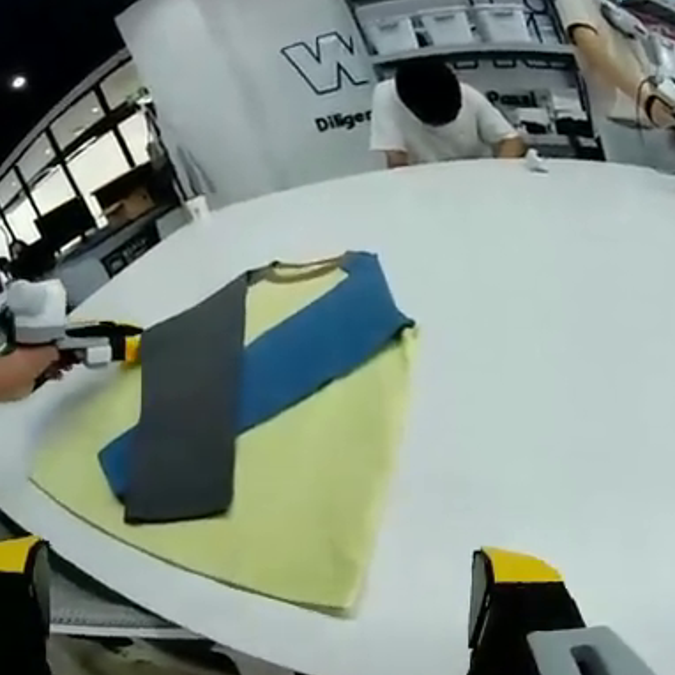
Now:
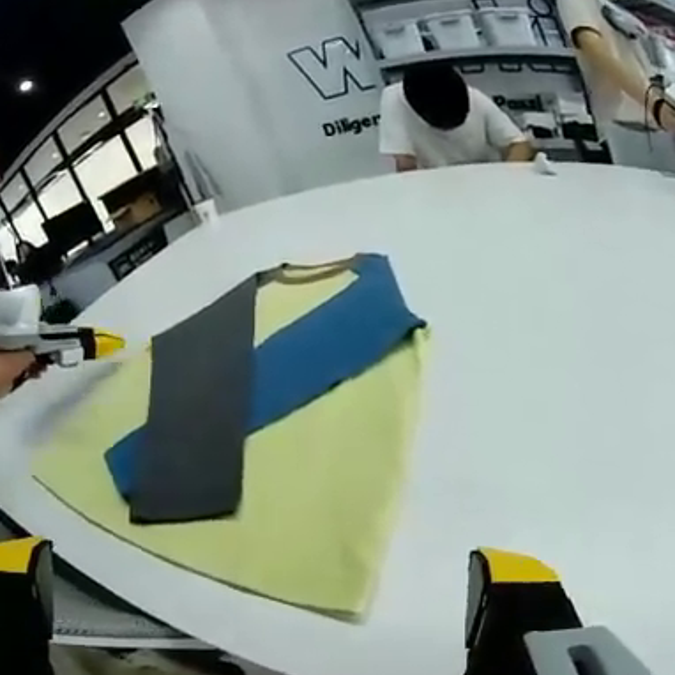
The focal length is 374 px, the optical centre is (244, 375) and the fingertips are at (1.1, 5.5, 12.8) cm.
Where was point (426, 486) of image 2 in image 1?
[414, 484]
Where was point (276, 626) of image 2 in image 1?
[271, 622]
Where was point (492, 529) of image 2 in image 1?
[484, 527]
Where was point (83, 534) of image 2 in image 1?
[80, 534]
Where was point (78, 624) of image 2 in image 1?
[70, 613]
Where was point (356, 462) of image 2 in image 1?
[344, 460]
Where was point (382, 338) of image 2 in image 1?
[371, 337]
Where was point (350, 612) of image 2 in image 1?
[340, 607]
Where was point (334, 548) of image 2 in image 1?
[324, 545]
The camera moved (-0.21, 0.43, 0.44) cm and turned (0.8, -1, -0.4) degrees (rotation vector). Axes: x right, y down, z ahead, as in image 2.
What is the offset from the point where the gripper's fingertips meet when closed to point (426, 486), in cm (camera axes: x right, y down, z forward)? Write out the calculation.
Same point in image 1: (414, 484)
Lens distortion: too large to triangulate
Depth by eye: about 19.6 cm
Right of the camera: about 10.8 cm
Down from the camera: about 6.6 cm
From the fingertips = (right, down, depth) - fingertips = (10.8, 6.6, 19.6) - (1.1, 5.5, 12.8) = (9.7, 1.1, 6.8) cm
Would the fingertips close on that exact spot? no
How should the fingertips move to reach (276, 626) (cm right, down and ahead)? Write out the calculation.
Same point in image 1: (271, 622)
Lens distortion: too large to triangulate
Depth by eye: about 16.3 cm
Right of the camera: about 1.7 cm
Down from the camera: about 13.1 cm
From the fingertips = (right, down, depth) - fingertips = (1.7, 13.1, 16.3) - (1.1, 5.5, 12.8) = (0.6, 7.6, 3.5) cm
Would the fingertips close on that exact spot? no
